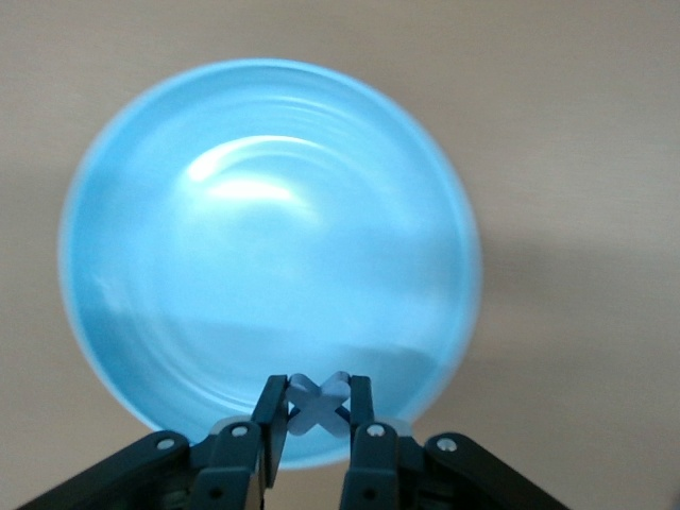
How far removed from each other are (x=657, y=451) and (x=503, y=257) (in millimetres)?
146

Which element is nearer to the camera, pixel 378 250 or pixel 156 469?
pixel 156 469

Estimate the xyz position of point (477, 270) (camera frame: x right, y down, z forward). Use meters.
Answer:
(0.072, 0.006, 0.221)

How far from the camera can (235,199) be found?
0.213 metres

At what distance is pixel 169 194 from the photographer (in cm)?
21.3

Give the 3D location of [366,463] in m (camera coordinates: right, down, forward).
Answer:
(0.005, 0.049, 0.099)

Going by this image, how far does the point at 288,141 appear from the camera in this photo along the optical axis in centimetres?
20.8

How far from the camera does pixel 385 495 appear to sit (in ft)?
0.279

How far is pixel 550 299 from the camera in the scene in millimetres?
223

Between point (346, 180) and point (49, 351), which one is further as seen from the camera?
point (49, 351)

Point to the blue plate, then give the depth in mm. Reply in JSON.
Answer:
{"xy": [267, 245], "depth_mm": 216}

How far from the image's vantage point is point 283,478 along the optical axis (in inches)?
9.58

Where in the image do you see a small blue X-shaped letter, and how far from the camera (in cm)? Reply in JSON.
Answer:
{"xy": [317, 409], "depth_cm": 15.2}

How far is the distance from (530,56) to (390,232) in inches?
4.43

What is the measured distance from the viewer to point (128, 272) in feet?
0.711

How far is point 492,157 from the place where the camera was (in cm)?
21.3

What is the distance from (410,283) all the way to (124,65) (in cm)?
18.6

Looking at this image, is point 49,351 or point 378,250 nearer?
point 378,250

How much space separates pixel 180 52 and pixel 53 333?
0.563 feet
